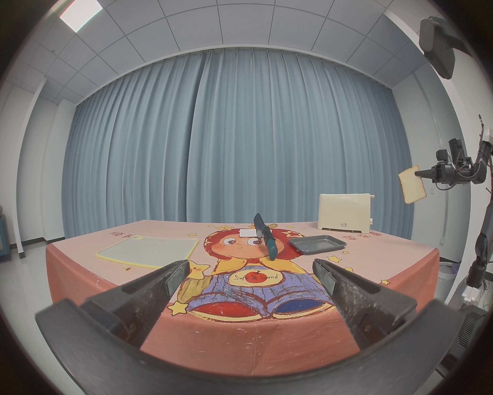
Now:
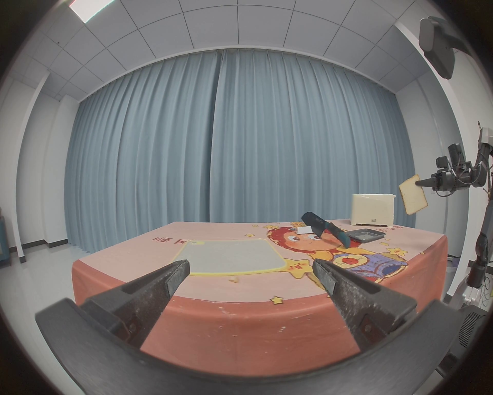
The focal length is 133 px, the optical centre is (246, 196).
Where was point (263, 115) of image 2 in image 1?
[242, 113]
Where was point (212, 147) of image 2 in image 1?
[190, 147]
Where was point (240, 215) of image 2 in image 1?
[217, 215]
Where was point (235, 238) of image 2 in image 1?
[175, 236]
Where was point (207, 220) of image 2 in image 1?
[184, 219]
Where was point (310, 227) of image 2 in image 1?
[255, 231]
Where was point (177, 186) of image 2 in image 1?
[158, 186]
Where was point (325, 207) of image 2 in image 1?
[308, 207]
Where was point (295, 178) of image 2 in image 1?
[274, 178]
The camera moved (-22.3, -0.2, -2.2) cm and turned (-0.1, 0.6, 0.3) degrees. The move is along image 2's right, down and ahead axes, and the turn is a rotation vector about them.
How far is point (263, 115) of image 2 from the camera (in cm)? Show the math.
Same point in image 1: (242, 113)
Lens distortion: too large to triangulate
Estimated depth ≈ 121.3 cm
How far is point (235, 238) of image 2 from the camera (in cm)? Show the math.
Same point in image 1: (175, 236)
Lens distortion: too large to triangulate
Estimated depth ≈ 46.0 cm
